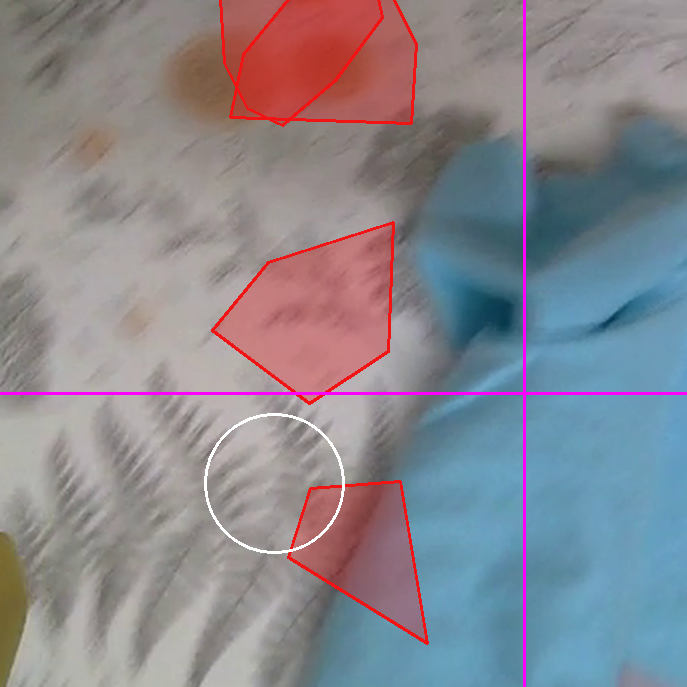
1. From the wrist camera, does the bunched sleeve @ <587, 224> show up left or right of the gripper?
right
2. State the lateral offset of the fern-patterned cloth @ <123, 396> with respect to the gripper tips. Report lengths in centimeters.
left: 8.3
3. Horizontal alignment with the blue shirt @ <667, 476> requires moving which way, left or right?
right
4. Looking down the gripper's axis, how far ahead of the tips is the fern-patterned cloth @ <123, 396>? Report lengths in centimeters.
14.4
